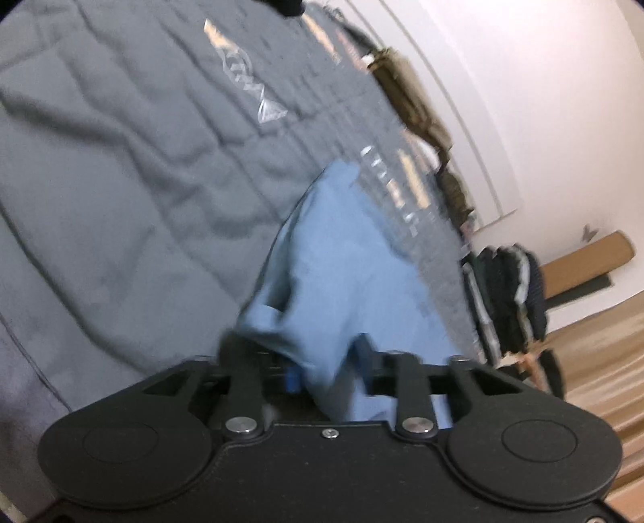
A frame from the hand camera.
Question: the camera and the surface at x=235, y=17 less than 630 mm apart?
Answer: yes

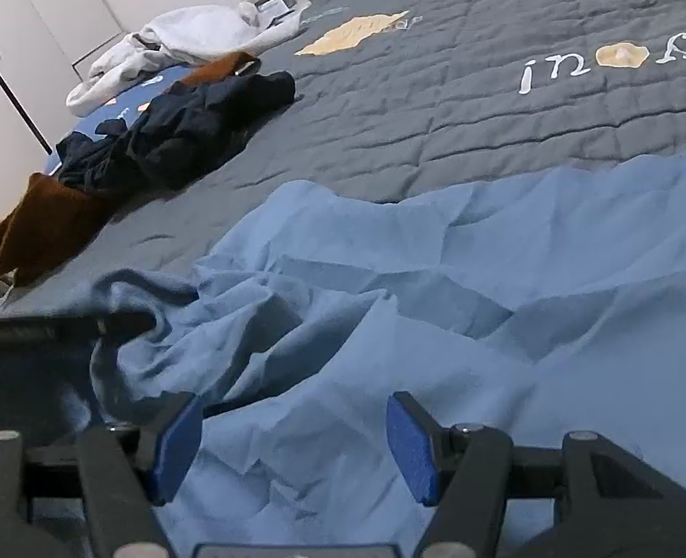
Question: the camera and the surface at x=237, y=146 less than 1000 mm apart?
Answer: yes

